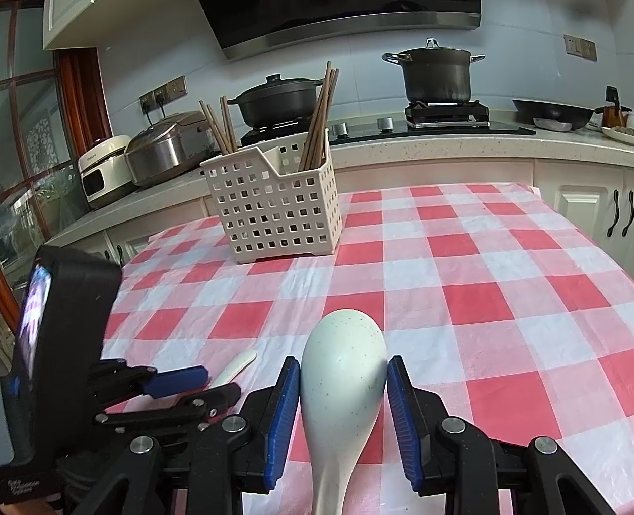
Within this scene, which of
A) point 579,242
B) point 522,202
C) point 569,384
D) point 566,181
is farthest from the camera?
point 566,181

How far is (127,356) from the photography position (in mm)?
285

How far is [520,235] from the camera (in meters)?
0.332

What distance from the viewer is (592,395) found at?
0.424 ft

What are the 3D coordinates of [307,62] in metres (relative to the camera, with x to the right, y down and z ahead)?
(-0.050, -0.730, 0.999)

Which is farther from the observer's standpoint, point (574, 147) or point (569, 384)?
point (574, 147)

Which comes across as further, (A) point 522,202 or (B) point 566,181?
(B) point 566,181

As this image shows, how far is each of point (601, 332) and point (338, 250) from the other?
308 millimetres

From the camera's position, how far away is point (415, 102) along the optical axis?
0.745m

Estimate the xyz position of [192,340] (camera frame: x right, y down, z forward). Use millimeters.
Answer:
(-127, 80, 288)

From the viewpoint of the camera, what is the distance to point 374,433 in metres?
0.162

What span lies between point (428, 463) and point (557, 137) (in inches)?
29.85

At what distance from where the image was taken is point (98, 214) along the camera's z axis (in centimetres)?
82.6

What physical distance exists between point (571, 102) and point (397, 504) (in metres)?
1.450

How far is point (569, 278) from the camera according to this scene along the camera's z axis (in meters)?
0.240

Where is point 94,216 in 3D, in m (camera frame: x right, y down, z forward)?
(-0.714, -0.151, 0.809)

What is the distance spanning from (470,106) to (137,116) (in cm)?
135.4

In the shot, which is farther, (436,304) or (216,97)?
(216,97)

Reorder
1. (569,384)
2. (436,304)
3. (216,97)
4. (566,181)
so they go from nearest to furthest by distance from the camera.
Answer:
1. (569,384)
2. (436,304)
3. (566,181)
4. (216,97)

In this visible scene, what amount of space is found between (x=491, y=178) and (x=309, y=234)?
41.8 centimetres

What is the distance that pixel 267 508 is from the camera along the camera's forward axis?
0.426 feet

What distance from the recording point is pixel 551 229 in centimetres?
33.3

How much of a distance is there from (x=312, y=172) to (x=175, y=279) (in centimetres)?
25.8
